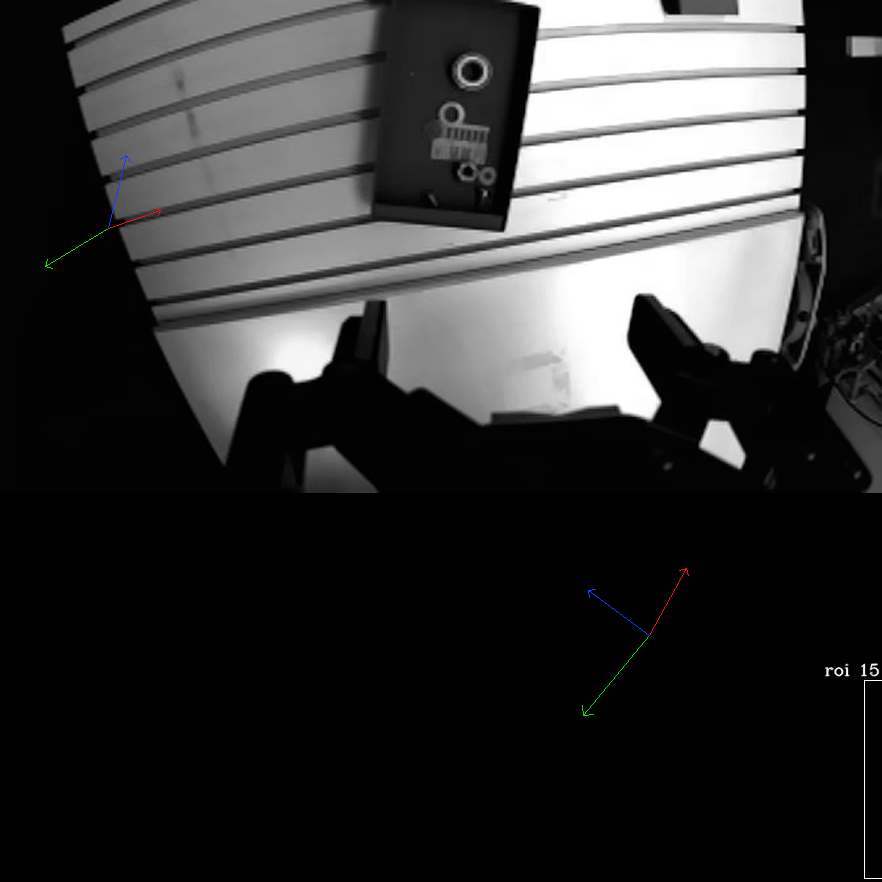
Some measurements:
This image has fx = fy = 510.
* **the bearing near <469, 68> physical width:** 0.035 m
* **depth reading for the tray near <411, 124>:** 0.445 m
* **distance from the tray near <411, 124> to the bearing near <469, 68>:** 0.072 m
